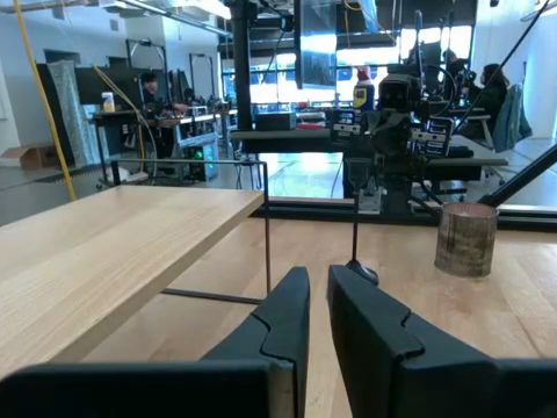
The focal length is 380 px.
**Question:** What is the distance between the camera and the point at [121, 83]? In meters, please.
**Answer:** The point at [121, 83] sits 4.251 meters from the camera.

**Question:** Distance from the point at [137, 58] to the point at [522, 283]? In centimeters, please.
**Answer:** distance from the point at [522, 283] to the point at [137, 58] is roughly 483.4 centimeters

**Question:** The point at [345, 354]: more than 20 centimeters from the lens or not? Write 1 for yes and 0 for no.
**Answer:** 0

